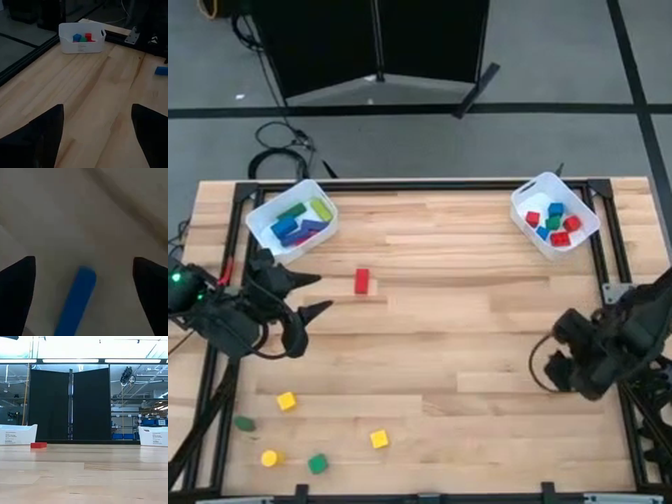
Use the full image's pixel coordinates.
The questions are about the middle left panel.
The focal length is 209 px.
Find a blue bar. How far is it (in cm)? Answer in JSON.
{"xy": [75, 302], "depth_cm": 17.3}
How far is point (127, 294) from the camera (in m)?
0.176
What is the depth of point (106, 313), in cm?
17.8
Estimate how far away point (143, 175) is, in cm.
17.7
